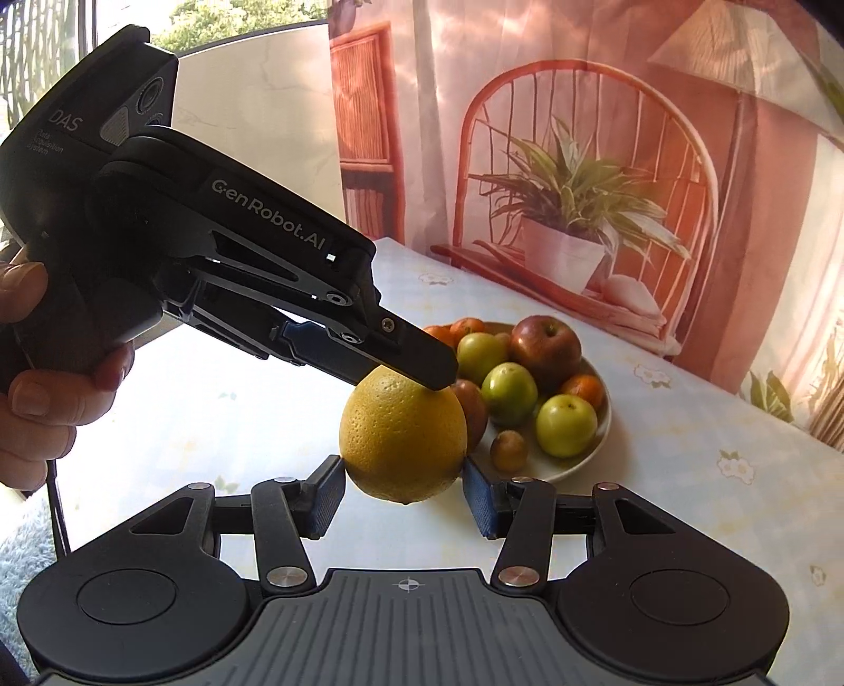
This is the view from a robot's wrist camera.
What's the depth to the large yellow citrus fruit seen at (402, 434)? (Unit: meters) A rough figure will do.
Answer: It's roughly 0.12 m from the lens.
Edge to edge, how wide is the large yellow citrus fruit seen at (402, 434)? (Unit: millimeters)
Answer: Best guess: 44 mm.
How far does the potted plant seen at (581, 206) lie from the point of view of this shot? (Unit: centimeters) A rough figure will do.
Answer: It's 46 cm away.
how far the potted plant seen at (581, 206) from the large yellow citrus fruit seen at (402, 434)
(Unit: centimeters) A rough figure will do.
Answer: roughly 47 cm
